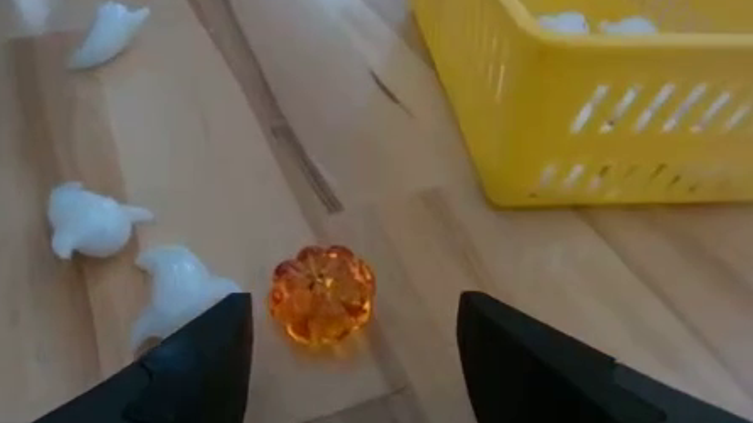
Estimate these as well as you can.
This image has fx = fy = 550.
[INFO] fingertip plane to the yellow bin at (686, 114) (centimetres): 2.5
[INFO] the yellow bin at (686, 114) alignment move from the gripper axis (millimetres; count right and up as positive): +74, +35
